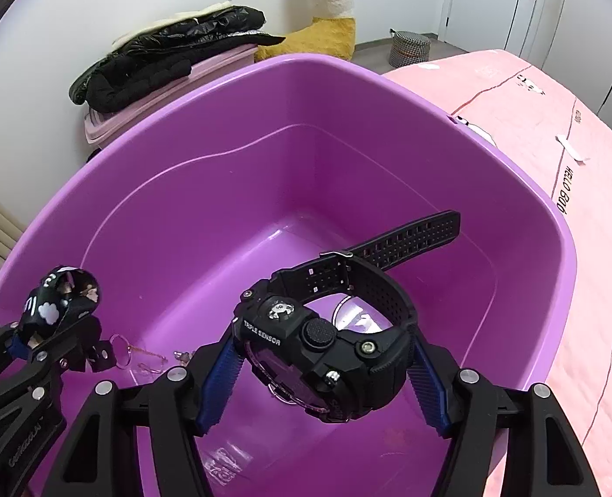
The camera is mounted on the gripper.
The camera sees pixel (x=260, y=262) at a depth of 29.1 cm.
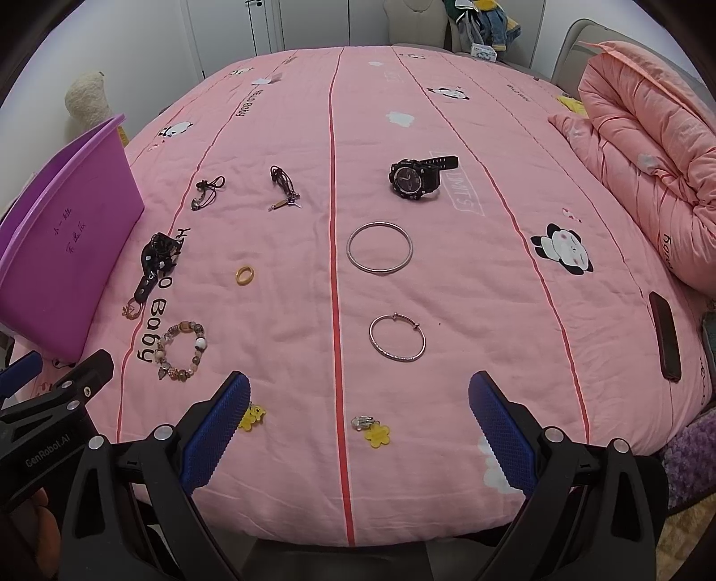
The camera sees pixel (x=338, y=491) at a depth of 18.3 cm.
